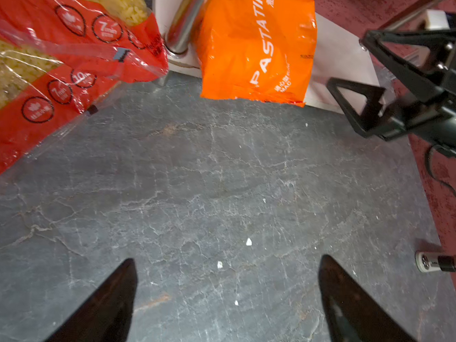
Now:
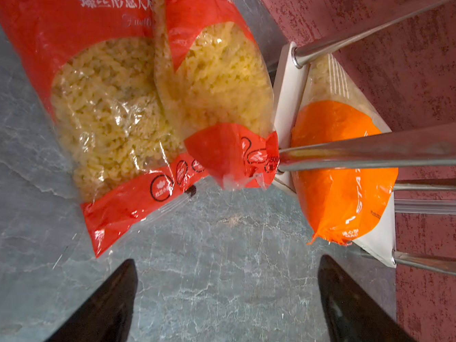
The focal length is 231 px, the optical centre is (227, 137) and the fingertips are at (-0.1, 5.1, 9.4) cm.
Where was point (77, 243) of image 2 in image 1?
out of view
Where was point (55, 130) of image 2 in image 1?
out of view
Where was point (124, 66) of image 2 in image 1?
out of view
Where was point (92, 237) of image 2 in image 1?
out of view
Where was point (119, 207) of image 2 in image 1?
out of view
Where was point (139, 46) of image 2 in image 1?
out of view
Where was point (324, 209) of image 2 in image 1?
[210, 61]
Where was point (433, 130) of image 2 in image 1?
out of view
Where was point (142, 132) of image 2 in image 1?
out of view
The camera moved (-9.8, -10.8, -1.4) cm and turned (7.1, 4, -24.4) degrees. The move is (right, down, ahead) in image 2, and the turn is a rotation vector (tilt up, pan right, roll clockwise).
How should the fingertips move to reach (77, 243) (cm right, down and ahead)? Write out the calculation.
Match in image 1: out of view, so can't triangulate
Depth ≈ 18.2 cm
Right of the camera ≈ -11.9 cm
Down from the camera ≈ 7.8 cm
Offset = (right, down, depth) - fingertips = (-11.9, 7.8, 18.2) - (-0.1, 5.1, 9.4) = (-11.8, 2.7, 8.8) cm
Between the fingers? no
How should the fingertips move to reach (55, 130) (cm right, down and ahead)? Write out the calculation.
Match in image 1: out of view, so can't triangulate
Depth ≈ 17.9 cm
Right of the camera = (x - centre x) × depth / focal length = (55 - 227) × 17.9 / 231 = -13.3 cm
Down from the camera = (y - centre y) × depth / focal length = (130 - 137) × 17.9 / 231 = -0.5 cm
Offset = (right, down, depth) - fingertips = (-13.3, -0.5, 17.9) - (-0.1, 5.1, 9.4) = (-13.2, -5.6, 8.5) cm
Between the fingers? no
